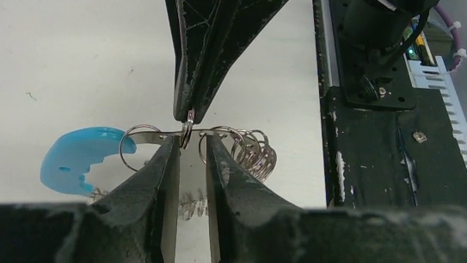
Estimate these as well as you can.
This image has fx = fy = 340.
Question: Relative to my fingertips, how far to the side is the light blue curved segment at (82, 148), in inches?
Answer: 2.2 in left, approximately.

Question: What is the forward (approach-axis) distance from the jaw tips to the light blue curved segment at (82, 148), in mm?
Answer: Looks like 8 mm.

